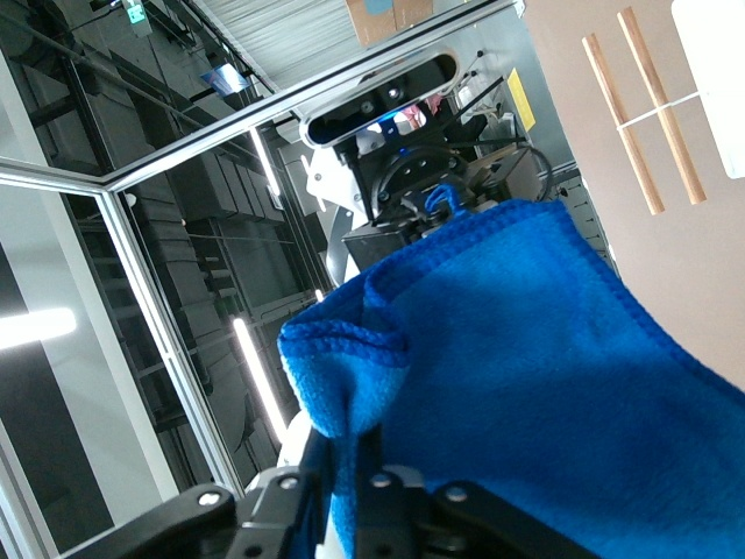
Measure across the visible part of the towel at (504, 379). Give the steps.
Real size: about 14.3 cm
Edge pixels: (290, 379), (723, 379)
Size in the image = 723 - 290 = 433 px
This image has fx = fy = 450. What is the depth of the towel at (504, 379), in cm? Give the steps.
Distance from the camera = focal length * real size / size in the image = 450 * 14.3 / 433 = 14.9 cm
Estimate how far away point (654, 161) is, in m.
0.704
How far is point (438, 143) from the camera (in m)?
0.284
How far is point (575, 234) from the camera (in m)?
0.164
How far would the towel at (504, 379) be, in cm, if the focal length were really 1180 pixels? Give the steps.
Distance from the camera = focal length * real size / size in the image = 1180 * 14.3 / 433 = 39.0 cm
